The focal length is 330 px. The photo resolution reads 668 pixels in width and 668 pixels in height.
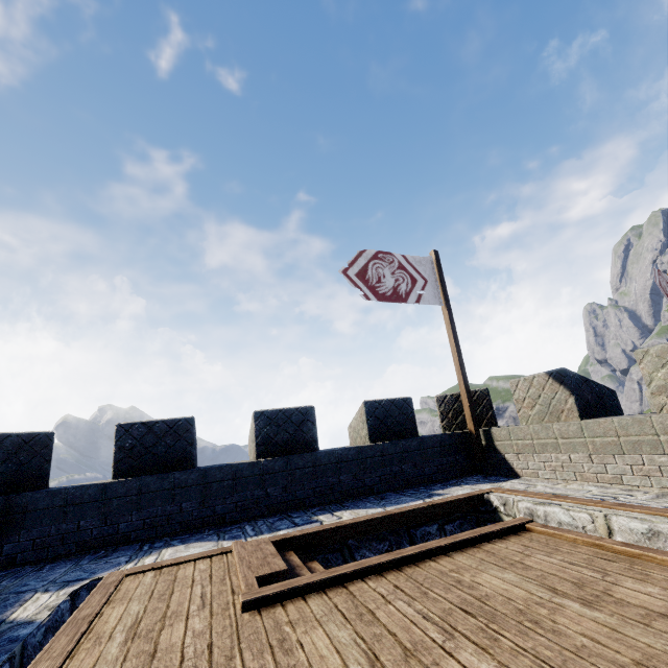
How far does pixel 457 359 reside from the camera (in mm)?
8234

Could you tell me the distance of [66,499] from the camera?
5402mm

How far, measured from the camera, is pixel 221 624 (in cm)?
262

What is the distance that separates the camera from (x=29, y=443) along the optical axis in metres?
5.81

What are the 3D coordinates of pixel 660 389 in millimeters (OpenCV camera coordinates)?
(4860, 832, 4977)

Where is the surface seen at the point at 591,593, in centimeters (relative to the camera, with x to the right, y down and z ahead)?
(185, 187, 241)

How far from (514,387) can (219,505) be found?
21.3ft

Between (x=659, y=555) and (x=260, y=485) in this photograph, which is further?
(x=260, y=485)

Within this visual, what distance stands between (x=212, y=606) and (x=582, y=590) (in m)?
2.99

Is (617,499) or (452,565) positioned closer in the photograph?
(452,565)

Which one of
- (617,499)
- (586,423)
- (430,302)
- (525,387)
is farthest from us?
(430,302)

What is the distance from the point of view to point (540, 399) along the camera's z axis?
6.79 m

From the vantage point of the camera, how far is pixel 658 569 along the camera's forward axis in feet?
8.60

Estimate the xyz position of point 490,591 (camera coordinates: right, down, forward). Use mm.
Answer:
(1220, 2012, 2611)

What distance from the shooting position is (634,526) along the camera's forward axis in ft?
12.5

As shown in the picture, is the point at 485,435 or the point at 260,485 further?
the point at 485,435

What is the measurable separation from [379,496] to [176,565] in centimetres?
401

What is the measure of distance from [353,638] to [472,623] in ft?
2.63

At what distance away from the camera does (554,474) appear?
6242mm

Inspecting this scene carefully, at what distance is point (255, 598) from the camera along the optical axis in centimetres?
281

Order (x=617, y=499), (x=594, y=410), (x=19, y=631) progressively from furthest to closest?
(x=594, y=410) > (x=617, y=499) > (x=19, y=631)

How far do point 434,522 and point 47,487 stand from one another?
269 inches

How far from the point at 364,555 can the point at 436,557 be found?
2279 mm
